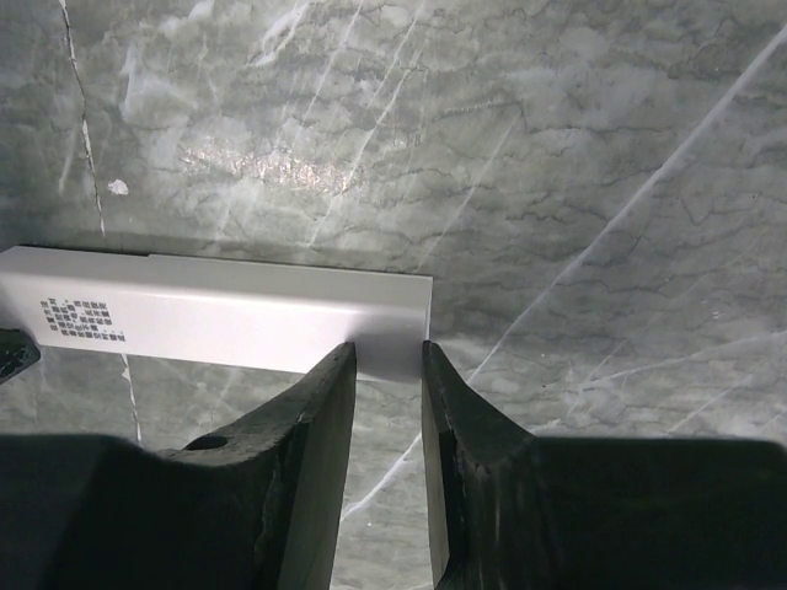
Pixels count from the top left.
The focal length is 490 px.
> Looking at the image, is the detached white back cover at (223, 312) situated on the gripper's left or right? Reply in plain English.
To grasp the detached white back cover at (223, 312), the jaws have to slide left.
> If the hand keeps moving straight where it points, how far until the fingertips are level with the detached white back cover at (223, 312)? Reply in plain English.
Ignoring sideways offset, the detached white back cover at (223, 312) is ahead of the fingertips along the tool axis by 9 millimetres.
